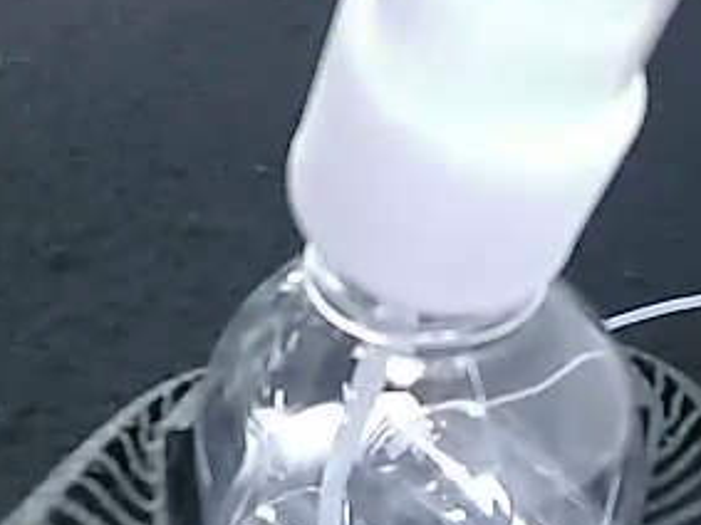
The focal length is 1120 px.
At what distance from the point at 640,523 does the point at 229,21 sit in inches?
14.66

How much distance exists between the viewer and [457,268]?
3.84 inches

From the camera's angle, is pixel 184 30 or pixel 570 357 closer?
pixel 570 357

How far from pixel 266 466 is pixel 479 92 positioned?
0.147 ft

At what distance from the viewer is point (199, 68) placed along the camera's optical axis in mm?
422

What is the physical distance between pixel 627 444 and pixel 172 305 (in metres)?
0.241

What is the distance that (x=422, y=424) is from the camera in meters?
0.107

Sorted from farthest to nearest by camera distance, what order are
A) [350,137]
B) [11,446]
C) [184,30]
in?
[184,30] → [11,446] → [350,137]

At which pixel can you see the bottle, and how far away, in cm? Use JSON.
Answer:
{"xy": [424, 503], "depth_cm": 10.8}

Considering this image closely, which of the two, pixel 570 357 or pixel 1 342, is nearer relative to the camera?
pixel 570 357

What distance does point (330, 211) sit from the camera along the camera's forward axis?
10.0cm

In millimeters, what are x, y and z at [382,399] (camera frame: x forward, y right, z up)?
(107, 3, -13)

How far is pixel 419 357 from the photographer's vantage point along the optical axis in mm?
106

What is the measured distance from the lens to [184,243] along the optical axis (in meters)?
0.355

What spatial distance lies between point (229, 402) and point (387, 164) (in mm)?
35

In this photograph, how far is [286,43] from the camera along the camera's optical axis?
0.436 meters

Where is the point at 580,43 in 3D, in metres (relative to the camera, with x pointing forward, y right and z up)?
(0.084, 0.018, 0.017)

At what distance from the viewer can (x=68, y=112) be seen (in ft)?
1.320
